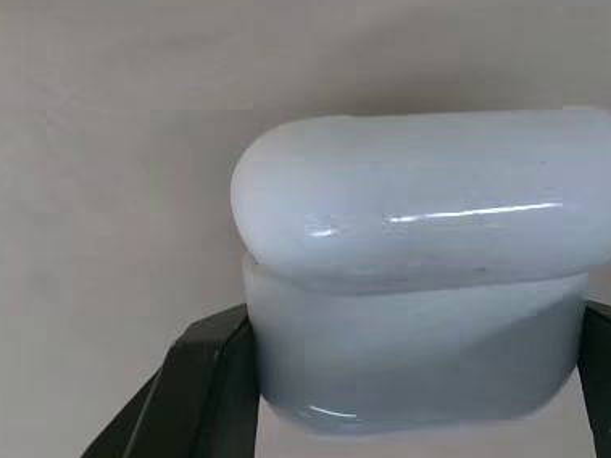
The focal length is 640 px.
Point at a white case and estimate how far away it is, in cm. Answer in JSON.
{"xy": [439, 283], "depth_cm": 8.1}
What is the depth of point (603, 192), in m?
0.08
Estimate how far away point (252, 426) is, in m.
0.09
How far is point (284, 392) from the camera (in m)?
0.09
